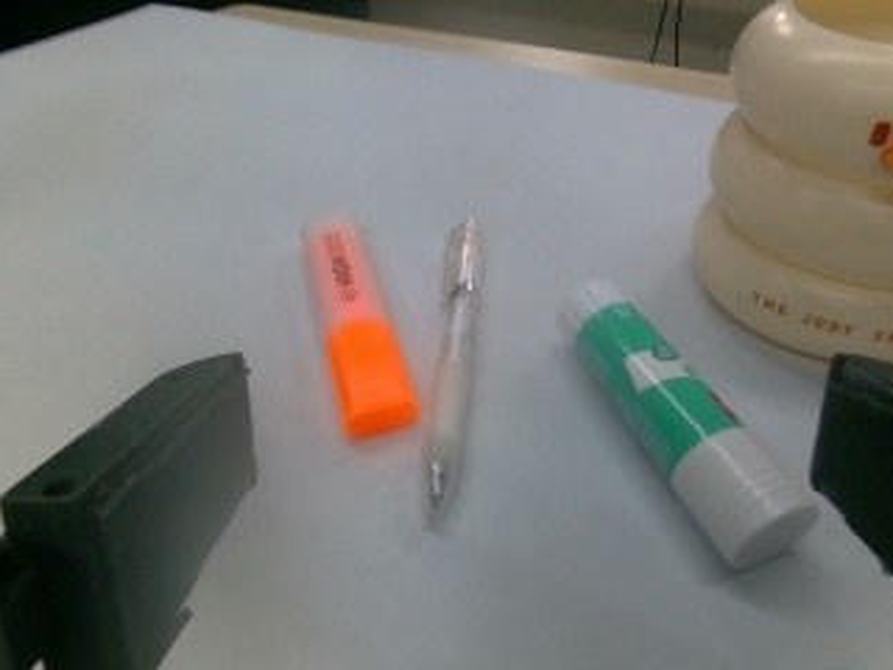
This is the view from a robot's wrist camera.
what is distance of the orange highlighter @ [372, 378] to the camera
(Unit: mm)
~192 mm

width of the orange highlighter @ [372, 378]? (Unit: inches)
~0.9 in

